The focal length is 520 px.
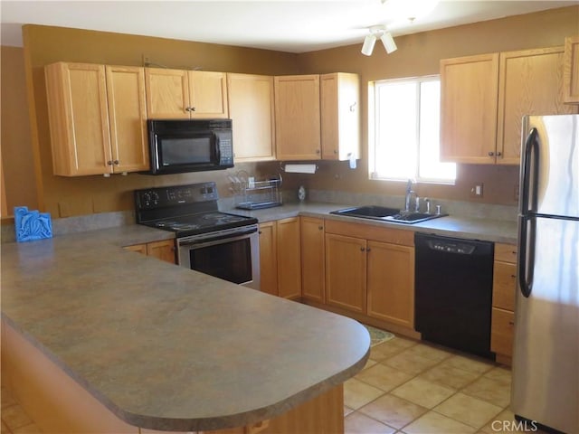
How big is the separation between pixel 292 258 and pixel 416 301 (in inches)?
47.6

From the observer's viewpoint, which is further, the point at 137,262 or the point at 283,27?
the point at 283,27

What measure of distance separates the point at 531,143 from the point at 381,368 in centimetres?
177

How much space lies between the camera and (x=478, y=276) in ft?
11.3

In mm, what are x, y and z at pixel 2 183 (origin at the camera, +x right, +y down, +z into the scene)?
(-2587, -297, 4672)

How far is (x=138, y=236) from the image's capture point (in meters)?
3.65

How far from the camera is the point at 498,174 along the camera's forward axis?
387 centimetres

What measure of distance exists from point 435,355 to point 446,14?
2.38 m

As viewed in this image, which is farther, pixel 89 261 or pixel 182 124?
pixel 182 124

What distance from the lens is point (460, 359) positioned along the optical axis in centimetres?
362

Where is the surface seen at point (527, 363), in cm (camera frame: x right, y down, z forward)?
(126, 77, 275)

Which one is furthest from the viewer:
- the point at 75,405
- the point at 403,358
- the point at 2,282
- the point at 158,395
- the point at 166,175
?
the point at 166,175

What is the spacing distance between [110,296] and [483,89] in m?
2.77

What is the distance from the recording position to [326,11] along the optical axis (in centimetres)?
335

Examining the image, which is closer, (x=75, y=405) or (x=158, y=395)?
(x=158, y=395)

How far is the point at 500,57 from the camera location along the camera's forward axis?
3.45 metres

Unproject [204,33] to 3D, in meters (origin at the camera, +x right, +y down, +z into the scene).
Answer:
(-0.67, -1.43, 4.05)

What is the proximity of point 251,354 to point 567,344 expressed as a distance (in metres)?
1.76

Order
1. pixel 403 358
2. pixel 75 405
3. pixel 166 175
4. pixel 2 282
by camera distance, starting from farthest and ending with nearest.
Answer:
1. pixel 166 175
2. pixel 403 358
3. pixel 2 282
4. pixel 75 405

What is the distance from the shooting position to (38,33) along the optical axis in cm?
355

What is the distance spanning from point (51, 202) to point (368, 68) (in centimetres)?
285

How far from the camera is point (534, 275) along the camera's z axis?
2656 mm

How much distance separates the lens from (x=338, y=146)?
4.55m
